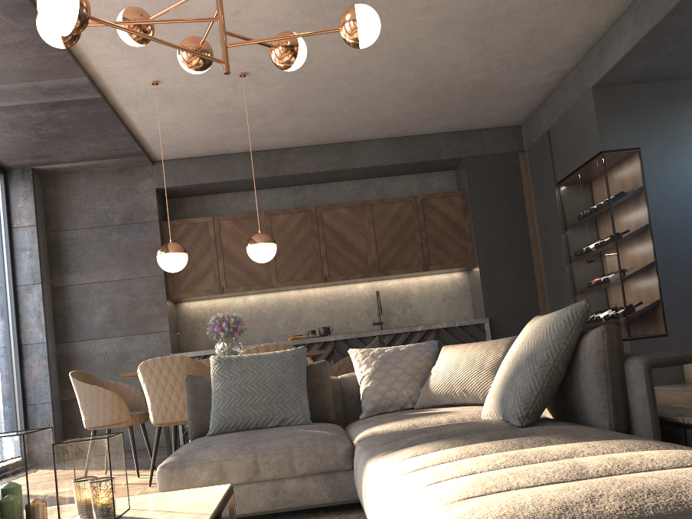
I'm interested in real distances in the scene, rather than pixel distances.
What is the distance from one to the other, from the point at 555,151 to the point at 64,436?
5.79 metres

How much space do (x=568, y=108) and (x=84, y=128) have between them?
14.5ft

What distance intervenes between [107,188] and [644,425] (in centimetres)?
641

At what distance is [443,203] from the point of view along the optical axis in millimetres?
7664

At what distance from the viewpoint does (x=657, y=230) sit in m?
5.81

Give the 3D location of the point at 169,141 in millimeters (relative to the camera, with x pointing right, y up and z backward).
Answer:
(-1767, 1177, -6859)

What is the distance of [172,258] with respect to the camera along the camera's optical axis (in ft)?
17.0

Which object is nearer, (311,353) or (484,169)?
(311,353)

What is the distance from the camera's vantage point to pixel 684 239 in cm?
581

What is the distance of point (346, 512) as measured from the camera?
2856 mm

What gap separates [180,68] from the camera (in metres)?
5.34

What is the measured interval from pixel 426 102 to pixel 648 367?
4967 mm

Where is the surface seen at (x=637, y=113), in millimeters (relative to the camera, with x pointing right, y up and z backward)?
(2501, 1244, -5964)

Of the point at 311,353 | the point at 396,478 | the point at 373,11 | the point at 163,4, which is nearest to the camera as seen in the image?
the point at 396,478

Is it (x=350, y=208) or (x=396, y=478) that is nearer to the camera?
(x=396, y=478)

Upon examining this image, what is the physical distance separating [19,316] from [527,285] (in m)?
5.31

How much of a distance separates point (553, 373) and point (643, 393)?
1.00ft

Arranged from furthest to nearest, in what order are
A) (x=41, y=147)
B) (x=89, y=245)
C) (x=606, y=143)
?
(x=89, y=245)
(x=41, y=147)
(x=606, y=143)

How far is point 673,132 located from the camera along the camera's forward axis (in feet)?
19.5

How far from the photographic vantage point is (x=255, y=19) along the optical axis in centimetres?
476

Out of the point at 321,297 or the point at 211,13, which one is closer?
the point at 211,13

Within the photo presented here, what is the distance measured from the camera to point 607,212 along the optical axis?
5876 millimetres

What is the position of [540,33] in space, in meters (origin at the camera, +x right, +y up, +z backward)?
(1.54, 1.77, -5.52)
